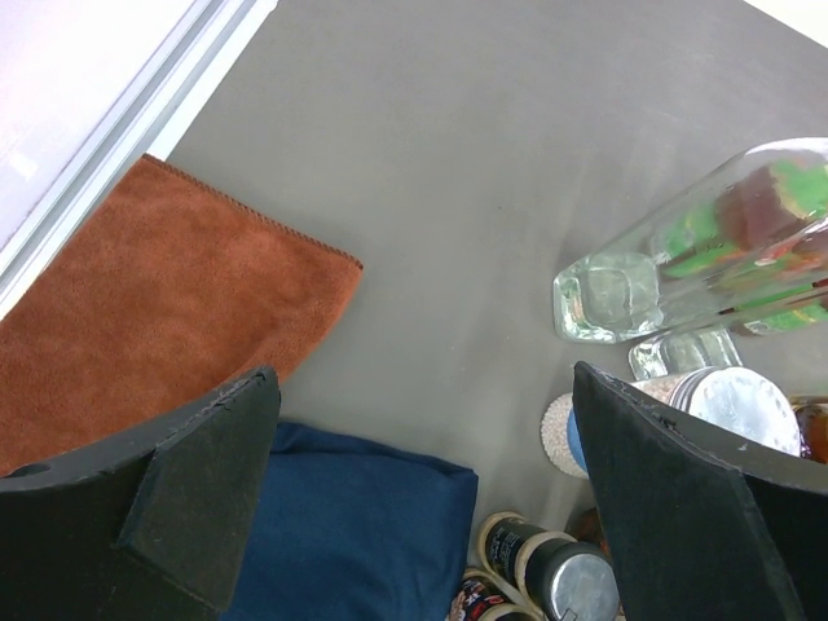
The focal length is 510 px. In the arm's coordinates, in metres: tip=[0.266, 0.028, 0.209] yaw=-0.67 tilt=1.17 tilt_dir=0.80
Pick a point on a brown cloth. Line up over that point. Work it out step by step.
Brown cloth: pixel (179, 290)
Spot straight below the gripper: (361, 422)
Gap right in the picture ≈ -0.118 m
Gap up in the picture ≈ 0.078 m
Picture right, in the arm's axes = (cos(yaw), sin(yaw)) = (cos(-0.67), sin(-0.67)) = (0.784, -0.621)
Picture up, in the arm's axes = (-sin(yaw), cos(yaw)) = (0.621, 0.784)
Move = gap right · picture right + gap up · picture up = -0.118 · (0.784, -0.621) + 0.078 · (0.621, 0.784) = (-0.044, 0.134) m
Goal = tip + move = (0.266, 0.028) + (-0.044, 0.134) = (0.222, 0.162) m
Distance to move = √((-0.044)² + 0.134²) = 0.141 m
Lined up to begin with (within 0.02 m)? 0.141 ≥ 0.02, so no
